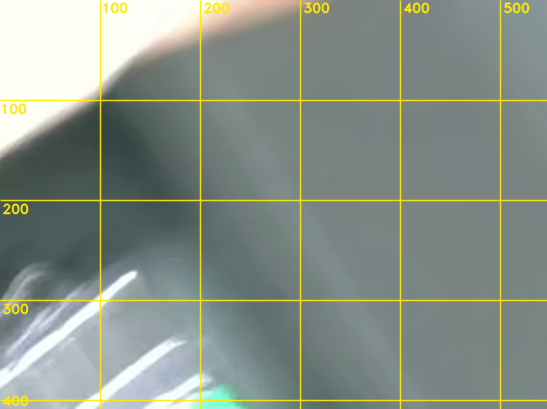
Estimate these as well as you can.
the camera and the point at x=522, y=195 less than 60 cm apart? Yes.
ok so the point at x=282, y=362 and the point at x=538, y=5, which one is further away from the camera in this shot point at x=538, y=5
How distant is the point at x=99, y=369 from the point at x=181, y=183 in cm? 7.6
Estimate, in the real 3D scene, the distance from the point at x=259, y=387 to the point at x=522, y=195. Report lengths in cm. 11.5
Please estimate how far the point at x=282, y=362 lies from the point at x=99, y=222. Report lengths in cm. 8.6
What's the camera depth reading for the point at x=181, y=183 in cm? 28.3
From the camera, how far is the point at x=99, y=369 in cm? 26.4
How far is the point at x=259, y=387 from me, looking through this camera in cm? 27.2
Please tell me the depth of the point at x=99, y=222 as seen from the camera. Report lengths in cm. 27.4
